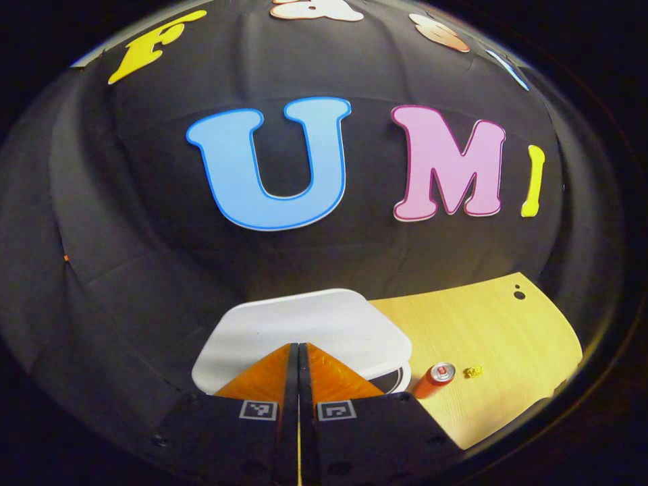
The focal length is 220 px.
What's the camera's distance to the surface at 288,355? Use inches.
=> Approx. 4.9 in.
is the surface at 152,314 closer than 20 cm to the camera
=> No.
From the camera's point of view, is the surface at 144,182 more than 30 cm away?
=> Yes.
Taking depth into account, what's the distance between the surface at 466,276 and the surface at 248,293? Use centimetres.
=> Approx. 73.5 cm.
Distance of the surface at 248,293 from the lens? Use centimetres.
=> Approx. 61.7 cm.
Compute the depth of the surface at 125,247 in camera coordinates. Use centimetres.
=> Approx. 41.9 cm.
